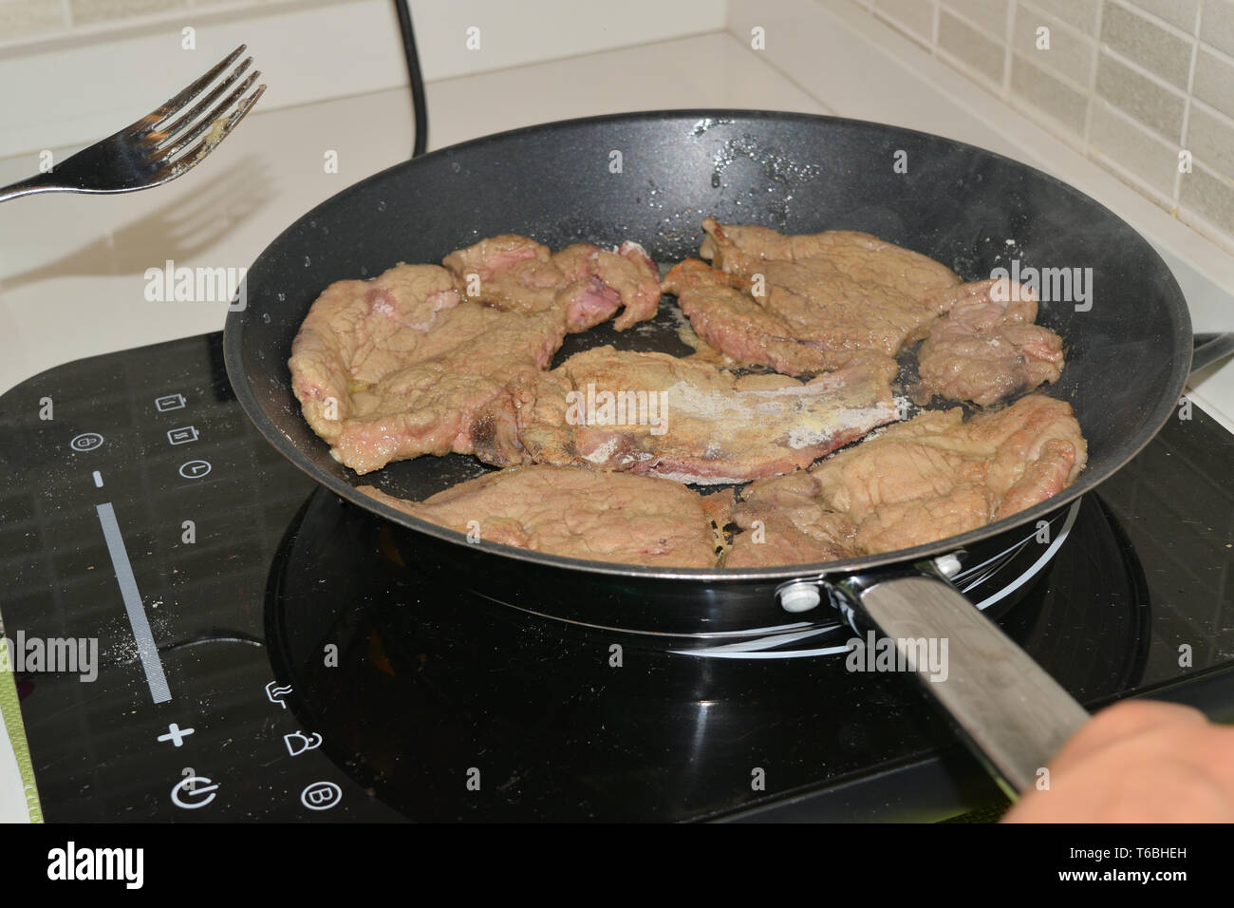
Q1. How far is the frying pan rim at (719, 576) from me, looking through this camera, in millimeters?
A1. 462 mm.

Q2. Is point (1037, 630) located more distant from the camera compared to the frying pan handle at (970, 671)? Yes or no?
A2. Yes.

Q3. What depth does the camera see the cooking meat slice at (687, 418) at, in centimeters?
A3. 59.2 cm.

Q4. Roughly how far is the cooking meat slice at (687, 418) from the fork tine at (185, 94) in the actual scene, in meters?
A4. 0.196 m.

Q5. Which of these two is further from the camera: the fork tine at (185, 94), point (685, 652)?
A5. The fork tine at (185, 94).

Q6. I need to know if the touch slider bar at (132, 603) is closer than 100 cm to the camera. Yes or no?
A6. Yes.

